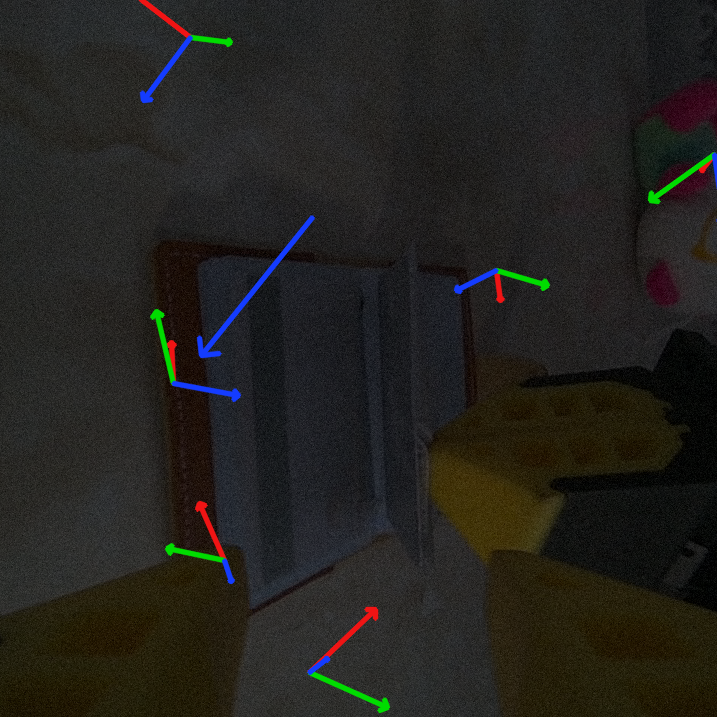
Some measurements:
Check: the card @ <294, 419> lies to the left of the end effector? yes
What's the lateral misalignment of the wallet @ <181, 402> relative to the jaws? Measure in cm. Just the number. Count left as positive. +4.6
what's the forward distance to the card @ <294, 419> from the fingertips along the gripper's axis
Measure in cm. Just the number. 7.8
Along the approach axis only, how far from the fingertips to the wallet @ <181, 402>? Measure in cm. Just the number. 5.8
